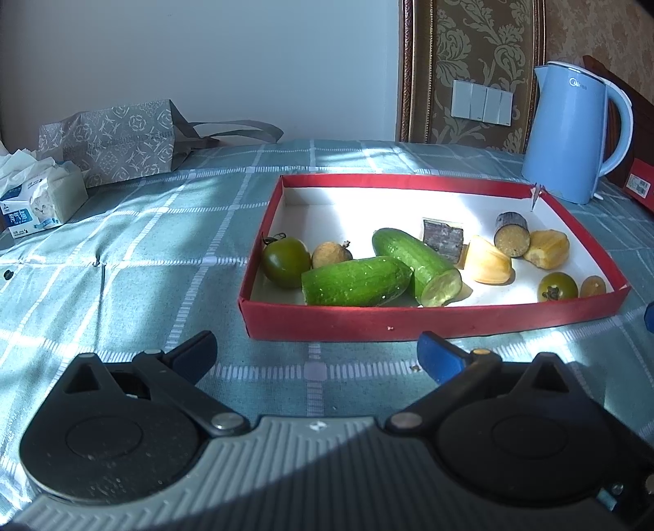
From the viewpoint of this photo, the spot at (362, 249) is 25 centimetres away.
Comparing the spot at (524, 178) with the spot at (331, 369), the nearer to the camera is the spot at (331, 369).
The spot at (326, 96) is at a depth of 61 centimetres.
